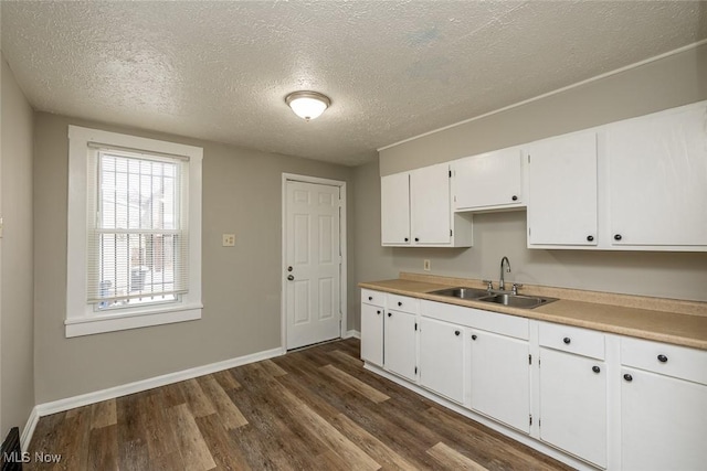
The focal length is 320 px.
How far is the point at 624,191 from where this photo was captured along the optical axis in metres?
1.88

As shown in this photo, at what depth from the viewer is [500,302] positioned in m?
2.62

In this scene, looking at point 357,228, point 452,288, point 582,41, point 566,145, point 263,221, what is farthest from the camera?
point 357,228

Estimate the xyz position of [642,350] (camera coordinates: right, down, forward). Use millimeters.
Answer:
(1439, 572, 1591)

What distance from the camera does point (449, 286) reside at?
3127mm

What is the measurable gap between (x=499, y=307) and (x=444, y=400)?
0.98 meters

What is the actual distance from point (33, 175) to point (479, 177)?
350 centimetres

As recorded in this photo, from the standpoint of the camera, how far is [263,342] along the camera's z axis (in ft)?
12.0

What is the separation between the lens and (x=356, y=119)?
277 centimetres

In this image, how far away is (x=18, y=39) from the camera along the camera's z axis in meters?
1.65

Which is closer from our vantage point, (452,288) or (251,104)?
(251,104)

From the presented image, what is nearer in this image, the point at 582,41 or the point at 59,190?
the point at 582,41

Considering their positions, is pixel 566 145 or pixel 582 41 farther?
pixel 566 145

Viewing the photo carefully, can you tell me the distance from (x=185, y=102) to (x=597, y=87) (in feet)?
9.36

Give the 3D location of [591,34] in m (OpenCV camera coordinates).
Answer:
(1.23, -1.04, 1.65)

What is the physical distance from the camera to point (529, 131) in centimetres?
238

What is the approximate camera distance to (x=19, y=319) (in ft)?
6.84

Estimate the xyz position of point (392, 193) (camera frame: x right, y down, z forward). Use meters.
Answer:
(0.41, -0.44, 3.38)

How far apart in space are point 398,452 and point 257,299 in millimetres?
2206

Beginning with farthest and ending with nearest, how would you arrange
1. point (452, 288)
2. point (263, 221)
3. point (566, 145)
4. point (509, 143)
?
point (263, 221) > point (452, 288) > point (509, 143) > point (566, 145)

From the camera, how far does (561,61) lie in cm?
188

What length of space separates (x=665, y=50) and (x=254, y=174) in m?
3.42

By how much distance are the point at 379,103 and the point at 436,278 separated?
182cm
